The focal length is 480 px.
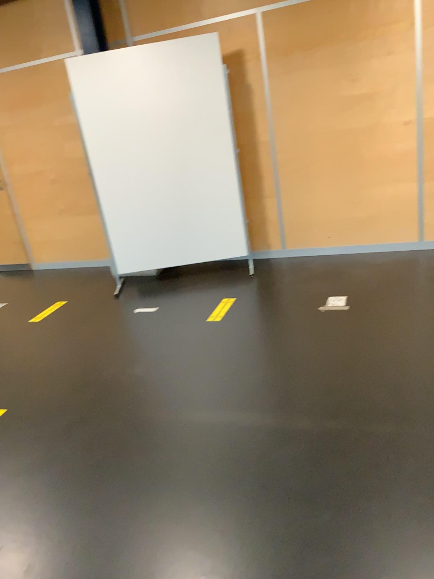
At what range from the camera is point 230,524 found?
1.73 metres

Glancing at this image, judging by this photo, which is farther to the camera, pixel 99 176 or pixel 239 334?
pixel 99 176

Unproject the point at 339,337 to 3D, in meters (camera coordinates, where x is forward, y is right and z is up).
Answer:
(2.91, 0.75, -0.33)

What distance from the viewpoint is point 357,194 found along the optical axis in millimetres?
4109

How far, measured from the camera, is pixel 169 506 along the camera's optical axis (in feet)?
6.10

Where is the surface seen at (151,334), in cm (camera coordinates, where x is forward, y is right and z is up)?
(336, -45, -36)

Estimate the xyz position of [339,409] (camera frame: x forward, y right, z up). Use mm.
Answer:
(2260, 580, -594)

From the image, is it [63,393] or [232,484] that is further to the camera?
[63,393]

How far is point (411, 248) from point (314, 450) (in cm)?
260

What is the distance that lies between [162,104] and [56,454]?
277cm

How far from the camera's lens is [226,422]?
2303 millimetres

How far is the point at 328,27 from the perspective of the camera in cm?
372

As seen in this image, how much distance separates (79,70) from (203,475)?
3.25 meters

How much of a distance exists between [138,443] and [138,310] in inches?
65.4

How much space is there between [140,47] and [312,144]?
1592 mm

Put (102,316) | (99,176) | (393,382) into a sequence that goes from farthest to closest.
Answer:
1. (99,176)
2. (102,316)
3. (393,382)

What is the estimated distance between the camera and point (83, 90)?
3846mm

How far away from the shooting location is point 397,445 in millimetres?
1966

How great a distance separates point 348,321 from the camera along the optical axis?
10.1 ft

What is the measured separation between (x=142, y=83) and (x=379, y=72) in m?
1.85

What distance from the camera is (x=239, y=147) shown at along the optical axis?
13.9ft

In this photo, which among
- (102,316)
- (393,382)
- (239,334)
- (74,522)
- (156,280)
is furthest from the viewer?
(156,280)

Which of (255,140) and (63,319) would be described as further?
(255,140)
